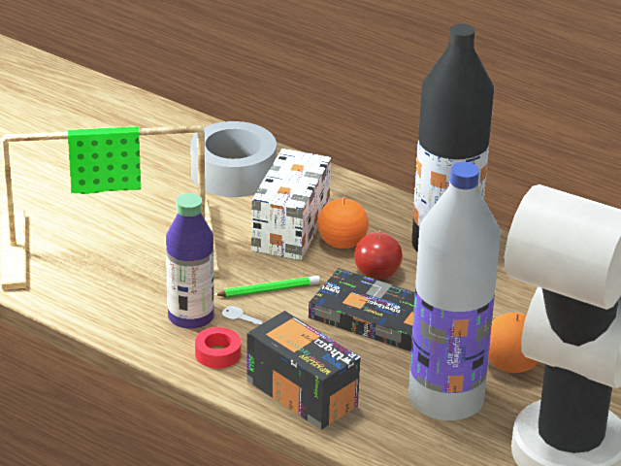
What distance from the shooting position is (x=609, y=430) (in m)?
2.072

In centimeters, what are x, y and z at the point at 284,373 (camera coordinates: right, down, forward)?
(-2.9, 15.8, 212.0)

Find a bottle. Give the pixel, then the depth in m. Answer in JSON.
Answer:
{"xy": [454, 300], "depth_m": 2.036}

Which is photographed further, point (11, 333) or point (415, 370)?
point (11, 333)

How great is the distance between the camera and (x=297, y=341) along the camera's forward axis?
2129 millimetres

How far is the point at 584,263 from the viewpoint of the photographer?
1.795 metres

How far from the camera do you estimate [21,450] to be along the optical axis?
3.167 m

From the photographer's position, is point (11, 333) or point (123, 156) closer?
point (123, 156)

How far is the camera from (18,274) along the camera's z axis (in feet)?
7.625

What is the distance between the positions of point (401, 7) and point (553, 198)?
2.718m

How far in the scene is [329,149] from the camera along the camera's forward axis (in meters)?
3.972

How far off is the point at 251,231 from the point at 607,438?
1.837ft

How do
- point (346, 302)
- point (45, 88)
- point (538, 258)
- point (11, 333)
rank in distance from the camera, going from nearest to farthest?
point (538, 258) < point (346, 302) < point (45, 88) < point (11, 333)

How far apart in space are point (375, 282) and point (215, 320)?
20.3cm

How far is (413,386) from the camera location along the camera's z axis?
84.18 inches

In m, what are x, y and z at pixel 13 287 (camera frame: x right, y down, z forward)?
(-0.367, 0.068, 2.315)

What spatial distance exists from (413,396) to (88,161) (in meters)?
0.504

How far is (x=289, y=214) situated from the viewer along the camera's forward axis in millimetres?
2347
